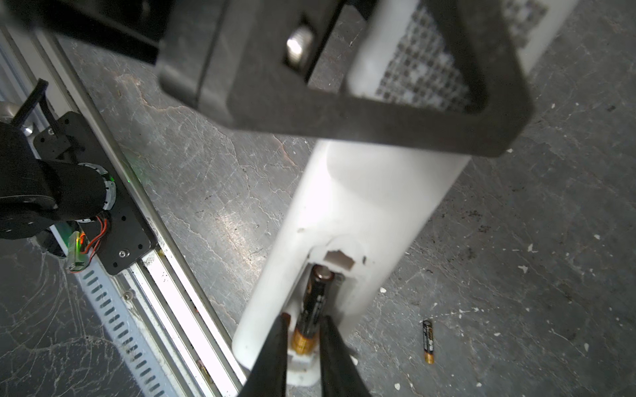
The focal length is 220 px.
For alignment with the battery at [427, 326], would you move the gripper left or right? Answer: right
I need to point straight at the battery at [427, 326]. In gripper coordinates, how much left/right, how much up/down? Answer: Move 152 mm right and 164 mm down.
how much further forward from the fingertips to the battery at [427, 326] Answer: 113 mm ahead.
